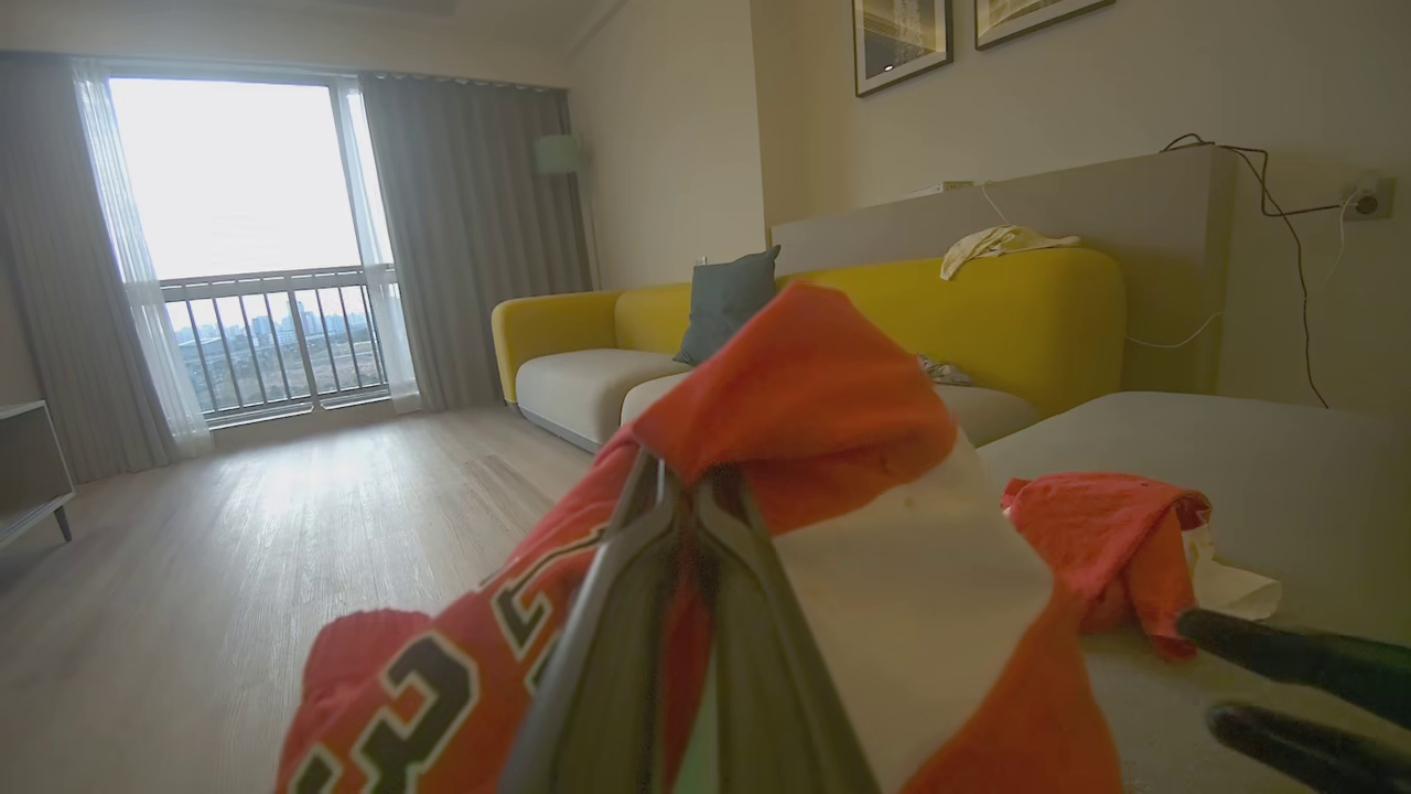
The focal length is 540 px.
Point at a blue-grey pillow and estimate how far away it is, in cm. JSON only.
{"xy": [732, 288], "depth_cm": 196.3}
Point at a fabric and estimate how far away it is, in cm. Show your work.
Position in the image: (482, 216)
Edges: (391, 244), (580, 217)
Size in the image = √((580 - 391)² + (244 - 217)²) = 191 px
Real size ≈ 117.4 cm
Distance = focal length × real size / size in the image = 540 × 117.4 / 191 = 331.9 cm
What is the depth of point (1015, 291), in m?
1.268
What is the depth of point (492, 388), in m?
3.476
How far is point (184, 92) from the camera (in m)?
2.530
